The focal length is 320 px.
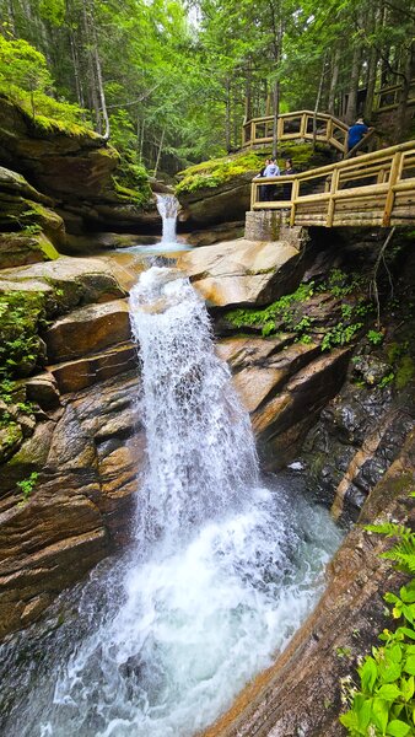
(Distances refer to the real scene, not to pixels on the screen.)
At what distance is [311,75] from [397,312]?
13115mm

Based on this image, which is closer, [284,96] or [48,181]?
[48,181]

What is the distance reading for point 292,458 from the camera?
7168 millimetres

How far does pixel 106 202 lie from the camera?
1126cm

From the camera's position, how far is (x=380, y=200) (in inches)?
228

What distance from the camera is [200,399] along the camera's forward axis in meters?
6.82

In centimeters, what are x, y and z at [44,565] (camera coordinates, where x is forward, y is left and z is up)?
(482, 249, -301)

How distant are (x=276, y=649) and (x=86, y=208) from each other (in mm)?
12557

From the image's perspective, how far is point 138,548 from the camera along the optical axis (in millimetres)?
5559

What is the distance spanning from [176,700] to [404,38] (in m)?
14.8

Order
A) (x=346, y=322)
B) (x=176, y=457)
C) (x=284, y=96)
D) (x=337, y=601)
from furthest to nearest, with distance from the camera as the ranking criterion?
(x=284, y=96), (x=346, y=322), (x=176, y=457), (x=337, y=601)

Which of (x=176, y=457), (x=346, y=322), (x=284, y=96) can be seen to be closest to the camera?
(x=176, y=457)

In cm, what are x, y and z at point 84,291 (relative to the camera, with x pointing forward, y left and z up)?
(672, 263, 164)

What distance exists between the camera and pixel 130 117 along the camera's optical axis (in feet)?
60.9

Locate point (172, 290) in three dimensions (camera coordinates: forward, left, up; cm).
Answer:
(824, 92, 204)

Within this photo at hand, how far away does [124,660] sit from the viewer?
4266 millimetres

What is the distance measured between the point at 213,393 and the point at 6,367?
3.87 metres

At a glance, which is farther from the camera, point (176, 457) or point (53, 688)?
point (176, 457)

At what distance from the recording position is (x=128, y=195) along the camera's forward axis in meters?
11.8

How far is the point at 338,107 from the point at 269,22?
309 inches

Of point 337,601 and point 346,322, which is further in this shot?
point 346,322

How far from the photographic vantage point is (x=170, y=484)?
6031mm

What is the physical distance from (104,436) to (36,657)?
123 inches
